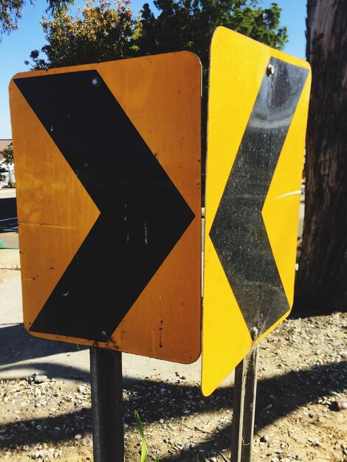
From where the picture was taken, the green weed sprout at 142,438 is about 1.4 m away.
